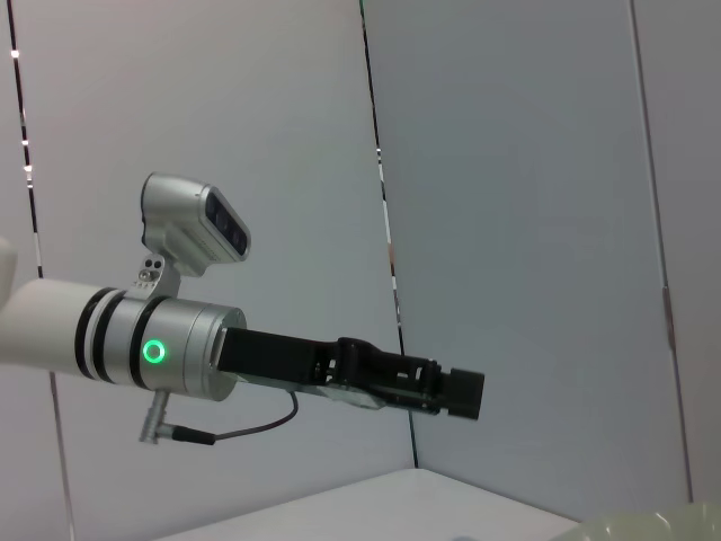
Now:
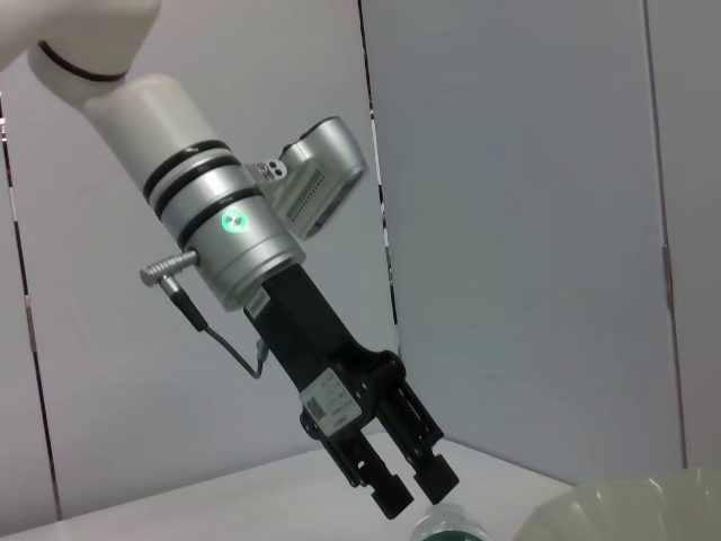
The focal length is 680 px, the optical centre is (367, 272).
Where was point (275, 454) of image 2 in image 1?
[285, 494]
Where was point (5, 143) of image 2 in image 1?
[31, 190]
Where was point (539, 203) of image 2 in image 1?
[542, 246]
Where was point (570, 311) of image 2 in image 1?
[575, 350]
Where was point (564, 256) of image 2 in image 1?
[568, 296]
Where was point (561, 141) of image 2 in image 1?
[563, 187]
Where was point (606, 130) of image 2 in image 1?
[606, 177]
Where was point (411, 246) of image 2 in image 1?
[419, 287]
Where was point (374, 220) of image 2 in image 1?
[382, 262]
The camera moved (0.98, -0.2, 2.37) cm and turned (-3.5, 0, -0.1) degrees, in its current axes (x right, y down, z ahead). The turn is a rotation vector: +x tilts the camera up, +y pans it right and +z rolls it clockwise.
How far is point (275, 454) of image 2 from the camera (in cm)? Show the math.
In image 1: (285, 494)
Lens distortion: small
With the camera's turn undone = (285, 494) rotated by (3.5, 0, 0.1) degrees = (286, 449)
Parallax in x = 286 - 275 = 11 px
Pixels from centre = 286 - 367 = -81 px
Depth = (focal length · move right - pixels from centre · move ahead) / parallax = (680 · 0.98 - (-81) · 2.37) / 11 = (666.4 - (-191.97)) / 11 = 858.37 / 11 = 78.0 cm
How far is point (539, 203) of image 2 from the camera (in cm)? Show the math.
In image 1: (542, 246)
Lens distortion: small
With the camera's turn undone = (542, 246) rotated by (3.5, 0, 0.1) degrees = (543, 205)
Parallax in x = 543 - 539 = 4 px, too small to triangulate
Estimated depth ≈ 59.9 cm
